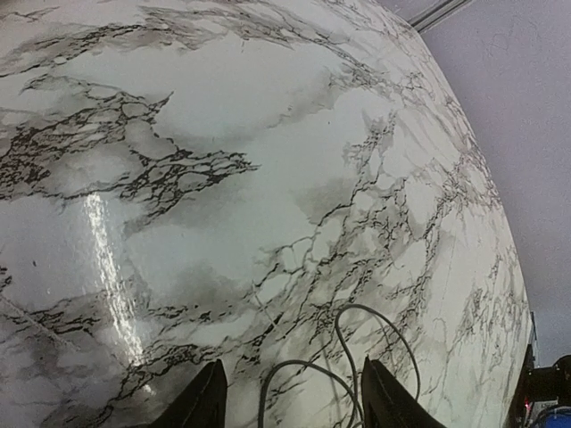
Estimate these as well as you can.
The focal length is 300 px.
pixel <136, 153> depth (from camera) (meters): 0.114
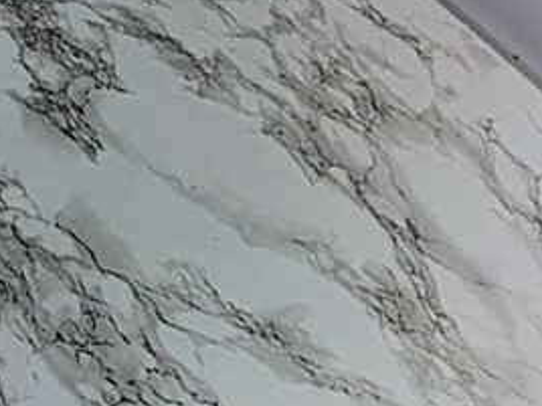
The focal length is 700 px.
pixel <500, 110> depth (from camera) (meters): 0.472
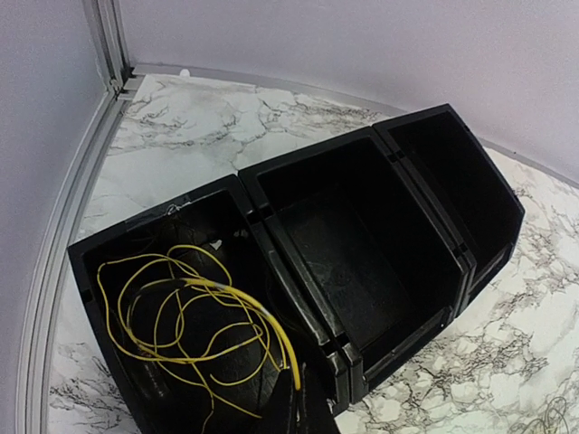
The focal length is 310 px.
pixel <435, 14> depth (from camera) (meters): 0.257
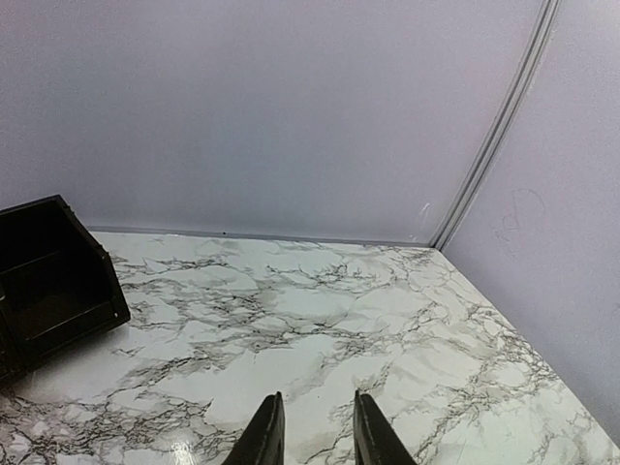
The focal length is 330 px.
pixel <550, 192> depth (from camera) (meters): 0.568
